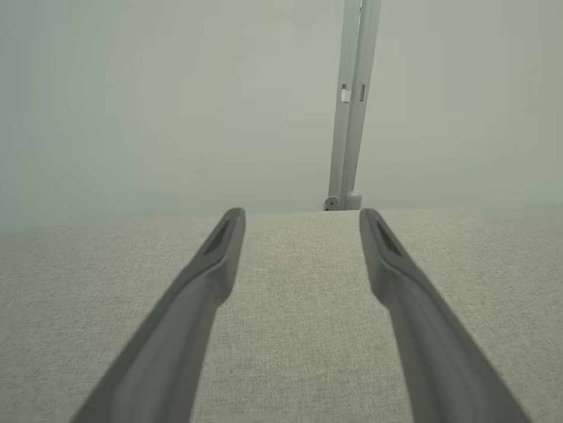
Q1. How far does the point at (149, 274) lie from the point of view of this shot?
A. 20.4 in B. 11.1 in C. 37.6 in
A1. B

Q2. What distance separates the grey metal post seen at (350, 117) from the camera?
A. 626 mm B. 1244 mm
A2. A

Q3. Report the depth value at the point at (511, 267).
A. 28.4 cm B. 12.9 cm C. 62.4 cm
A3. A

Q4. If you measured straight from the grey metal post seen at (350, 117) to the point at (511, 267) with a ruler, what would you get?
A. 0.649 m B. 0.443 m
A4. B

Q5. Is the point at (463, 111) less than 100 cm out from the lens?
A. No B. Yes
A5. B

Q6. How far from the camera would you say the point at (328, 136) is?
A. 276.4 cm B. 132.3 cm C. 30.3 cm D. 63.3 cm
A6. D

